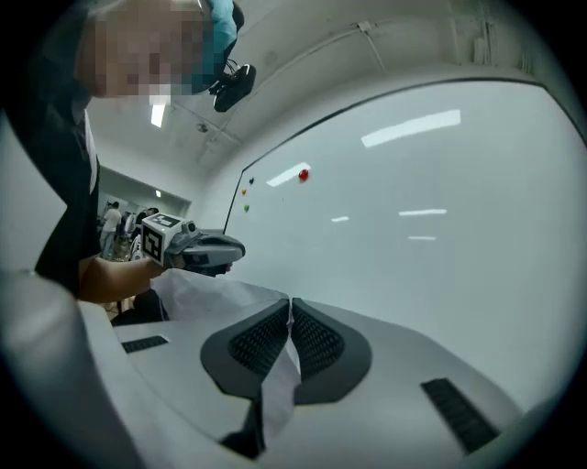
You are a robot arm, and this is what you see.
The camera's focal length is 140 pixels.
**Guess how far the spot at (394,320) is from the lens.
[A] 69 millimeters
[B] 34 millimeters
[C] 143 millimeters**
C

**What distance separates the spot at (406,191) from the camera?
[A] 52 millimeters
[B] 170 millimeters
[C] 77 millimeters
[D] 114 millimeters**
B

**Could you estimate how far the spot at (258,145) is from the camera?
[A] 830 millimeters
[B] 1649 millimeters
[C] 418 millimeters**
B

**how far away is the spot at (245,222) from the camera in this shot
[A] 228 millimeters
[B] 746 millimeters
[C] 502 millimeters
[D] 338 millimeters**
C

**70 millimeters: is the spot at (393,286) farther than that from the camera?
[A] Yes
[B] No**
A

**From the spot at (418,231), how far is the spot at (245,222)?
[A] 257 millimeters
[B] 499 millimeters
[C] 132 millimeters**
B

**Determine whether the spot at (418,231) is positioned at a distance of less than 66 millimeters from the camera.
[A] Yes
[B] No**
B

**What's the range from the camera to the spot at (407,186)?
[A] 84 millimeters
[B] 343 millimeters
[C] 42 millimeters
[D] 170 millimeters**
D

